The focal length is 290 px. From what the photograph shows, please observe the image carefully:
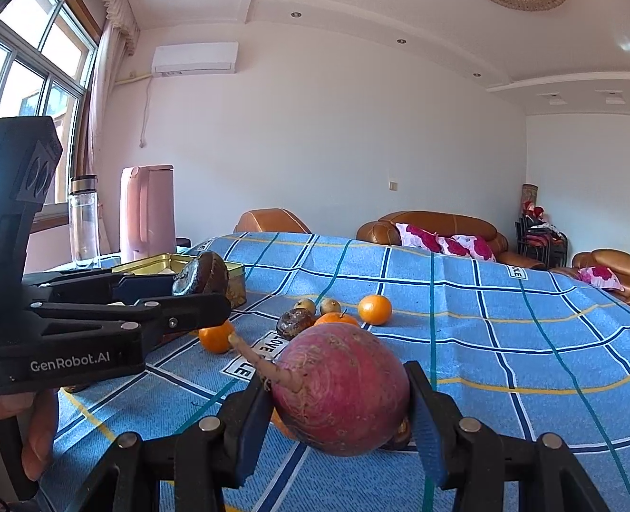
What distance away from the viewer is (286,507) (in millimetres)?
104

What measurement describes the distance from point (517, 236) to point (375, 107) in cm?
261.1

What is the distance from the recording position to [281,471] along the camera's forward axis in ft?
0.422

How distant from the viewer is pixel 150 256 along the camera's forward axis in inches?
21.33

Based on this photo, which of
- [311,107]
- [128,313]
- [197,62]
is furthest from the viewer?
[311,107]

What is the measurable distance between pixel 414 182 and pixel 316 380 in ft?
10.873

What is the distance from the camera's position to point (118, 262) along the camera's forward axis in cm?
57.8

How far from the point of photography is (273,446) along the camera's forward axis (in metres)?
0.149

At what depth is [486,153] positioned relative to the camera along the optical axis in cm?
330.9

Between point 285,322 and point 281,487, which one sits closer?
point 281,487

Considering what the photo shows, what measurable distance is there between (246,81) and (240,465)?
9.681ft

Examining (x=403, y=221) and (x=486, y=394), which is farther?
(x=403, y=221)

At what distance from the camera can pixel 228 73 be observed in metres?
2.292

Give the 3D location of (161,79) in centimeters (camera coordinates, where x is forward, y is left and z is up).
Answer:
(209.9, 145.7, 170.3)

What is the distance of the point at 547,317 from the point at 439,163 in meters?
3.270

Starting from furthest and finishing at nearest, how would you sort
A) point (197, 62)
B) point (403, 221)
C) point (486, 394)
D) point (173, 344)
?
point (403, 221), point (197, 62), point (173, 344), point (486, 394)

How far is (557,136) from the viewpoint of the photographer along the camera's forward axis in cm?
294.3

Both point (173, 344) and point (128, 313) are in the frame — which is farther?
point (173, 344)

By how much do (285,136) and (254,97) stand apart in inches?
19.88

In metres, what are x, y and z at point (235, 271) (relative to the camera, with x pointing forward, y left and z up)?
(0.382, 0.107, -0.019)

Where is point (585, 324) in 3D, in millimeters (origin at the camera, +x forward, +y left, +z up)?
(252, -355, -77)

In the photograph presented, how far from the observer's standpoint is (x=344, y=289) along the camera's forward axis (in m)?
0.440

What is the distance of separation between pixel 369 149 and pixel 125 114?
2.465m
